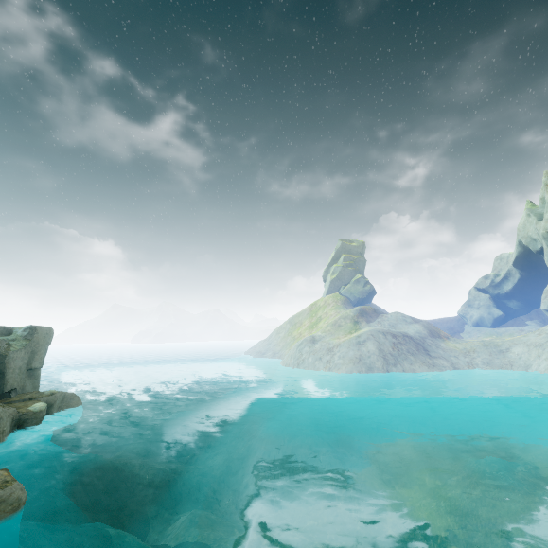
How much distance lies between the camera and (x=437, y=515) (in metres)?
17.6

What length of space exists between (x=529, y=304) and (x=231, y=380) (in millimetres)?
55525

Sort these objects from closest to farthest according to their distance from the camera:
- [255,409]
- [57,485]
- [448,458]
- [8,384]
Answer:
[57,485] → [8,384] → [448,458] → [255,409]

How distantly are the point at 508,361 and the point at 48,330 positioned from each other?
4283 centimetres

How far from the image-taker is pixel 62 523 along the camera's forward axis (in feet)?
41.4

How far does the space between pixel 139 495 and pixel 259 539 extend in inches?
406

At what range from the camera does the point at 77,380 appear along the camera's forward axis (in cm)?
6513

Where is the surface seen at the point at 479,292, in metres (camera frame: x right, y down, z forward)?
(39.57, 3.76, 57.77)

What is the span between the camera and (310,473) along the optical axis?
863 inches

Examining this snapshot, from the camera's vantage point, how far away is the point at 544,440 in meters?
20.1

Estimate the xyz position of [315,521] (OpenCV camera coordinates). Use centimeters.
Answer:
(264, 1558, 1901)

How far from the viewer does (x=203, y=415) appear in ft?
114

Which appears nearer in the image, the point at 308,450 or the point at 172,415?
the point at 308,450

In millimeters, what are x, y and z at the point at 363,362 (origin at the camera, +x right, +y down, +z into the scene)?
(9855, 9782, 32940)

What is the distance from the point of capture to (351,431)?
25.3 m

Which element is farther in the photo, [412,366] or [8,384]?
[412,366]

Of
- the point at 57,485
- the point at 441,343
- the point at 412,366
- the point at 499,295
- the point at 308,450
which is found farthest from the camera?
the point at 499,295

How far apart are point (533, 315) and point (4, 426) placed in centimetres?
7070

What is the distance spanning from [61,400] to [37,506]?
664 cm

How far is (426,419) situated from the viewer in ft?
79.2

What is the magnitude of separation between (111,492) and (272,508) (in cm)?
1106

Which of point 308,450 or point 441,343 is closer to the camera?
point 308,450

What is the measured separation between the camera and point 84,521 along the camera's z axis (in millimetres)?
13825
